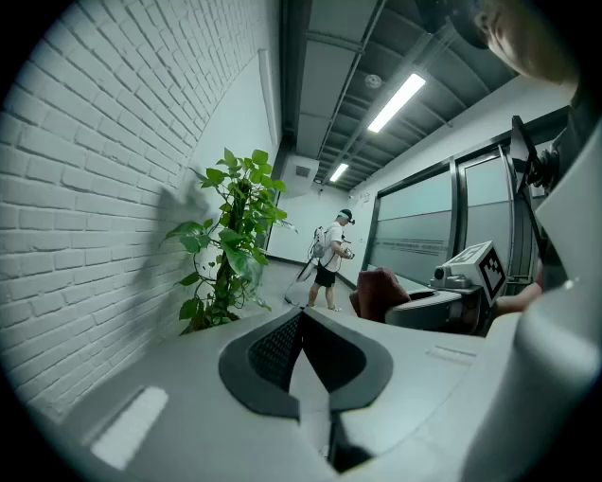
The spot at pixel <400, 192> lies at a distance from the plant at pixel <228, 241> of about 3.39 m.
Looking through the camera, the plant at pixel <228, 241> is about 0.61 m away.
The distance from the camera to the spot at pixel <400, 192> is 2.65 m.
